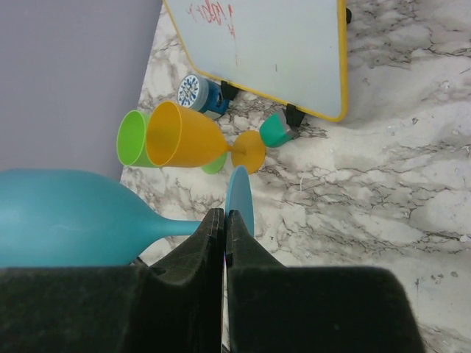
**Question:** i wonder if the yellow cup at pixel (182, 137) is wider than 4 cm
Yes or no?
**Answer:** yes

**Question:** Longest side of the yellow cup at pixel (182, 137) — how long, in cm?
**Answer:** 10.5 cm

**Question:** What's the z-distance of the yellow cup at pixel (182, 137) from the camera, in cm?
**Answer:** 34.0 cm

